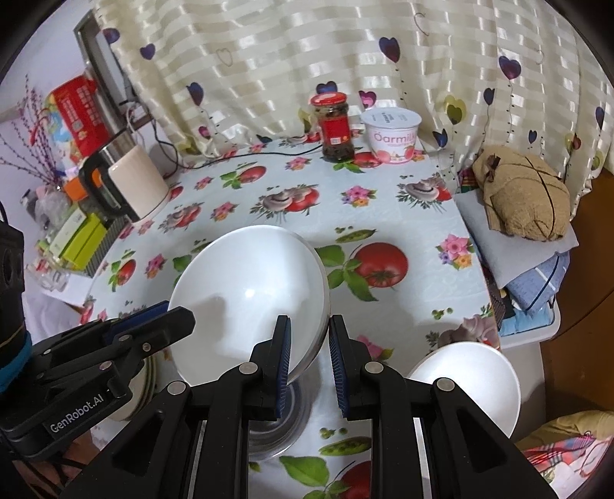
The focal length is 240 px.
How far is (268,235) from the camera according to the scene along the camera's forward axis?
6.15 inches

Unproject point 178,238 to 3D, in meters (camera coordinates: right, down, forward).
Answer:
(-0.247, -0.043, 0.408)

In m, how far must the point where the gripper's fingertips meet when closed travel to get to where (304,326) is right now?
0.01

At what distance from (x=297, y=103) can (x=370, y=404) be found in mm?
574

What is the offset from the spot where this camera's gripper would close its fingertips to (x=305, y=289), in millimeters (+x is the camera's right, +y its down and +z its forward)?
(-1, -18, 23)

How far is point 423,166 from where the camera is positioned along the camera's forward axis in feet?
1.23

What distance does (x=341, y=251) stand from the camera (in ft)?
0.99

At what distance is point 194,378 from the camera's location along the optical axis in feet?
0.39

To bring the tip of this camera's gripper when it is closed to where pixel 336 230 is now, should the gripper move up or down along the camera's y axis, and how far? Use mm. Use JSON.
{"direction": "up", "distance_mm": 80}

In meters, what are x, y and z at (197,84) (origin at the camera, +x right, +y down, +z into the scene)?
(-0.243, -0.395, 0.377)

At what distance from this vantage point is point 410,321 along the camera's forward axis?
0.23 m

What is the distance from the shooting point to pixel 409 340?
0.21 metres

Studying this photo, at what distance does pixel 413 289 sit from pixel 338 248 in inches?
4.39

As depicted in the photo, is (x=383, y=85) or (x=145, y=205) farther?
(x=145, y=205)

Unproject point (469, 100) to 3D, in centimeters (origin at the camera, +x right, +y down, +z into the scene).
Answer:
(36.7, -36.0, 34.1)

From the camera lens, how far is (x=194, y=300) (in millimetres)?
155

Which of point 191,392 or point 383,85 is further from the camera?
point 383,85

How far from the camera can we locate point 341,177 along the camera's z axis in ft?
1.32

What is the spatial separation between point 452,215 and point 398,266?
12.6 cm

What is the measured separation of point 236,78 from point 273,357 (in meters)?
0.55

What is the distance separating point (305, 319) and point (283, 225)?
23.4 centimetres

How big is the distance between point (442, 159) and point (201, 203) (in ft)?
1.89

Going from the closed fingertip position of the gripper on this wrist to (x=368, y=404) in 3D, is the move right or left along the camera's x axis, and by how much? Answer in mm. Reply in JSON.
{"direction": "right", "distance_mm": 19}

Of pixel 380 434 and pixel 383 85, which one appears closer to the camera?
pixel 380 434

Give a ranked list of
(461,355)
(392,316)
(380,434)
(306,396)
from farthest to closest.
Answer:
(392,316)
(306,396)
(461,355)
(380,434)

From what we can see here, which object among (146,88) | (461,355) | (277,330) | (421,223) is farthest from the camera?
(146,88)

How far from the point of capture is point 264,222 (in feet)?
1.22
